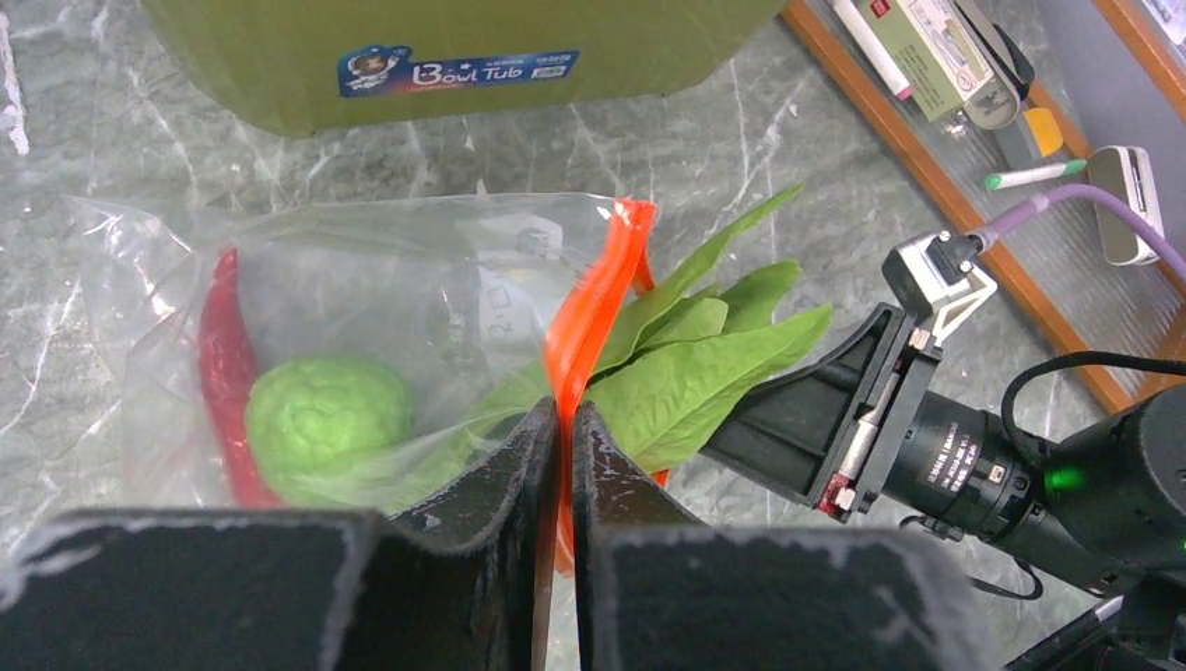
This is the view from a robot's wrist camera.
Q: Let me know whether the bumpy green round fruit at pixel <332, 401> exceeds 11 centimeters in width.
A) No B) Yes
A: A)
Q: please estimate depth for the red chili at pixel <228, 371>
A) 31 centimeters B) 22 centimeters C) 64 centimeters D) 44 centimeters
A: A)
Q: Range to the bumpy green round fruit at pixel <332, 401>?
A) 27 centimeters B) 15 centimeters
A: A)
